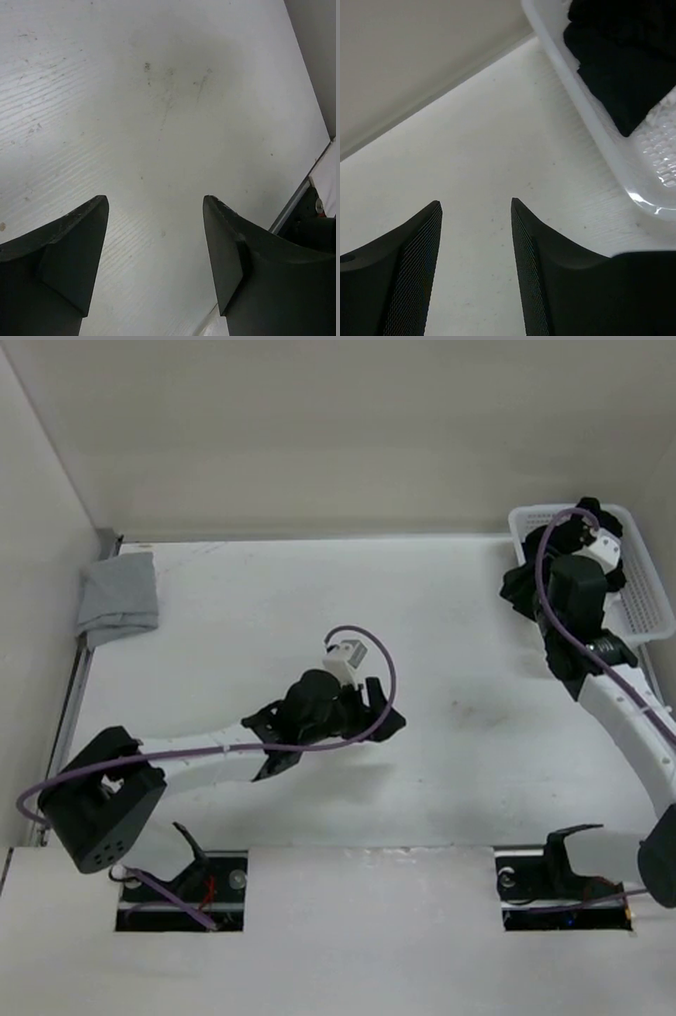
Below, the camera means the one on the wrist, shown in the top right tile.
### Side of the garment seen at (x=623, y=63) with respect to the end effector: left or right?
right

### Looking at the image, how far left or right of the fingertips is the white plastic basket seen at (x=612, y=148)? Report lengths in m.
0.123 to the right

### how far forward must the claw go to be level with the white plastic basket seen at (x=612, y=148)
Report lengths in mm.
94

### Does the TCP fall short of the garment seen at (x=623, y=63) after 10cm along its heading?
yes

